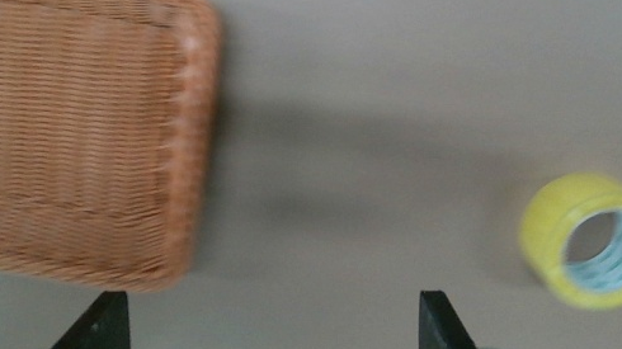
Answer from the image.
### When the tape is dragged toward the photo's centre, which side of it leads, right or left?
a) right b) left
b

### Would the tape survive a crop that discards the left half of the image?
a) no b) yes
b

